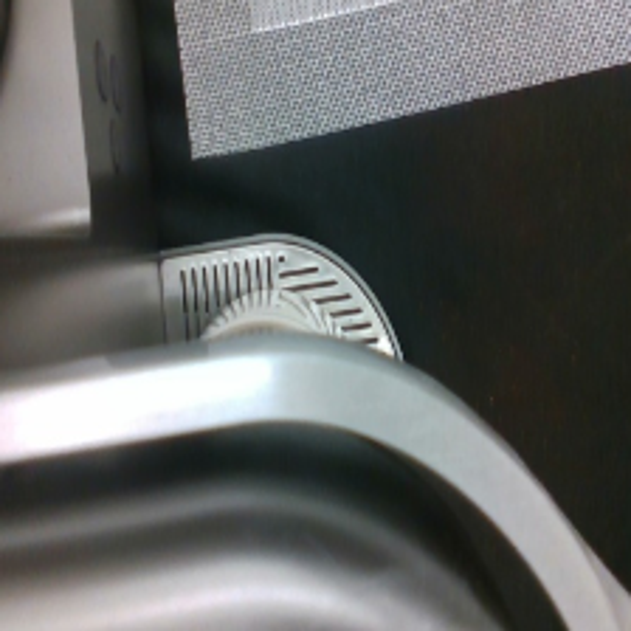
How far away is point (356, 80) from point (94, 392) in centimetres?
30.5

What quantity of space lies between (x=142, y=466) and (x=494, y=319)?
31.9 centimetres

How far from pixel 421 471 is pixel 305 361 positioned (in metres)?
0.020

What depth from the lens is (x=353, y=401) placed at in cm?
10.2

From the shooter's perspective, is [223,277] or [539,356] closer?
[223,277]

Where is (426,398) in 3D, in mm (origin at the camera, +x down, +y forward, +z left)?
(8, 102, -15)

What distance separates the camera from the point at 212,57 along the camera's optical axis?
1.254ft

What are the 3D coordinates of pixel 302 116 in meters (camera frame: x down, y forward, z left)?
(-0.074, 0.386, 0.013)

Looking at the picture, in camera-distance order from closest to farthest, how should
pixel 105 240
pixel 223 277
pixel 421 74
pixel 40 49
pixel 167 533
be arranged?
pixel 167 533
pixel 40 49
pixel 105 240
pixel 223 277
pixel 421 74

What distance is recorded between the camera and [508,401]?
1.306 feet

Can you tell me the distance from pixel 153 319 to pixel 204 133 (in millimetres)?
81

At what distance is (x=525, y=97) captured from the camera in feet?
1.282

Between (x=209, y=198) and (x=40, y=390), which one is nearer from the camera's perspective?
(x=40, y=390)

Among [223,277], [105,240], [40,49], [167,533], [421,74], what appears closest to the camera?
[167,533]

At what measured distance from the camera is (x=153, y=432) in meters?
0.102

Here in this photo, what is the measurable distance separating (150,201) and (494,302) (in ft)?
0.636

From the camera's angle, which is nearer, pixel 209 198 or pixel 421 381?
pixel 421 381

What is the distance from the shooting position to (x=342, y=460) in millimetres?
102

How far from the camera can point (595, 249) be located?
0.396m

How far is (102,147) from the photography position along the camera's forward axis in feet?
0.902

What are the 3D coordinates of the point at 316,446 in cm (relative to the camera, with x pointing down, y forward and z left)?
(1.3, 10.2, 0.1)

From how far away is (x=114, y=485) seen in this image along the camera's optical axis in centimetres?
10.2
